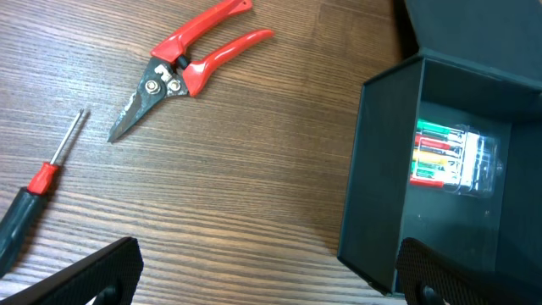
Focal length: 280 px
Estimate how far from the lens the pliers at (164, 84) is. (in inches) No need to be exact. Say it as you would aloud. Nine inches
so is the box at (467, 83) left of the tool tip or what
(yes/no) No
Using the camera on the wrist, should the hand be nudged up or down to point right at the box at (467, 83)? Up
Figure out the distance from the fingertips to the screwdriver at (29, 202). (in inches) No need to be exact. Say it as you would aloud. Eight inches
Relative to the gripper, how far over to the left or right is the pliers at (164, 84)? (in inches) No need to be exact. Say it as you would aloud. Left four inches
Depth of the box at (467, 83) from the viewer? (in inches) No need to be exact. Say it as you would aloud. Nine inches
